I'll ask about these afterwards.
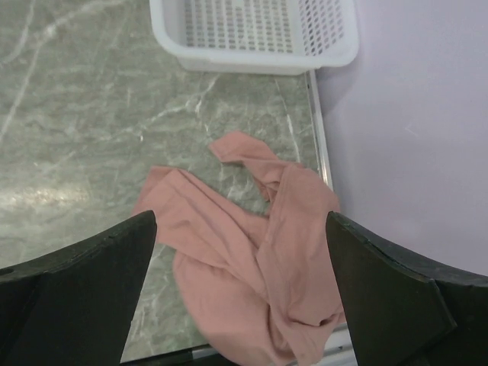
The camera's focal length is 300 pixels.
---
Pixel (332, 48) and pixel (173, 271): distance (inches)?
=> 14.9
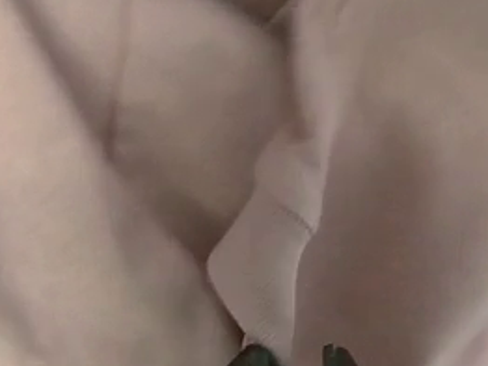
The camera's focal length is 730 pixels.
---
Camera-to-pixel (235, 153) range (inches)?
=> 6.2
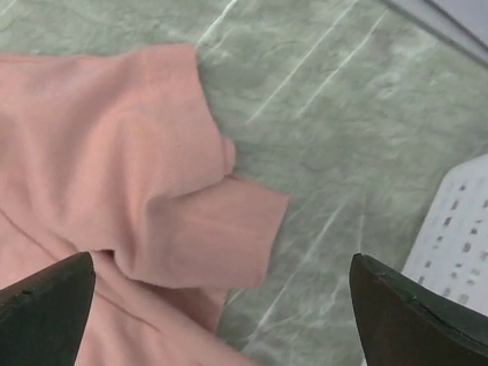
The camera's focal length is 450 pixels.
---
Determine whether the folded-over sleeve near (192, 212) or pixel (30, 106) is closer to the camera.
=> pixel (30, 106)
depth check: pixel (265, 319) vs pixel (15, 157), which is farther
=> pixel (265, 319)
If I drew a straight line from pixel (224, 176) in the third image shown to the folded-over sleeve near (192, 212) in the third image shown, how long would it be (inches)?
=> 1.0
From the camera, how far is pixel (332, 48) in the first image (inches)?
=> 16.9
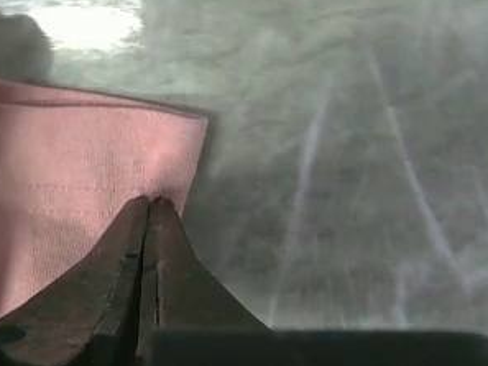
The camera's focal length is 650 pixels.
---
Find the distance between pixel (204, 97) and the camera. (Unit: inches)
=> 5.7
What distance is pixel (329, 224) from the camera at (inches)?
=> 5.9
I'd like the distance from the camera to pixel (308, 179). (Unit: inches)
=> 5.8
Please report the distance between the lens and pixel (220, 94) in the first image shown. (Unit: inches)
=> 17.6
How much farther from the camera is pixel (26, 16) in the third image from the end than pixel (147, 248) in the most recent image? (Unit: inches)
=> 0.9
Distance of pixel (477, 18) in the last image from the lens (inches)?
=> 5.3
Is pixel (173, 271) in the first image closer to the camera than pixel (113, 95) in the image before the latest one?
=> Nope.
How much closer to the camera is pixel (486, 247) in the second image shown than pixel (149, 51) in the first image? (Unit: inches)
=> 10.8
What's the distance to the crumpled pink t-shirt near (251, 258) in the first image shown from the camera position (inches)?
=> 15.1
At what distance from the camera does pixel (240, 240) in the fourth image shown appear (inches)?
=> 6.0
